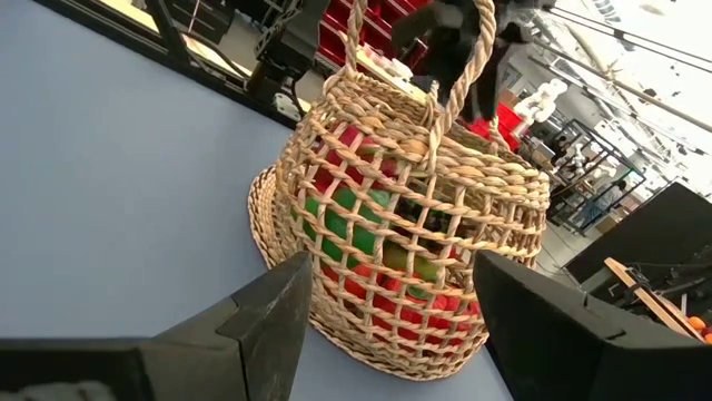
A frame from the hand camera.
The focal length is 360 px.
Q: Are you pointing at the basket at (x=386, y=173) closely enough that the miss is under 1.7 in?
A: Yes
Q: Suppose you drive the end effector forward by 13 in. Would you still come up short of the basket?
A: No
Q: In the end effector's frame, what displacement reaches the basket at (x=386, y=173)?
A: Right by 0.5 in, then down by 0.9 in, then forward by 6.9 in
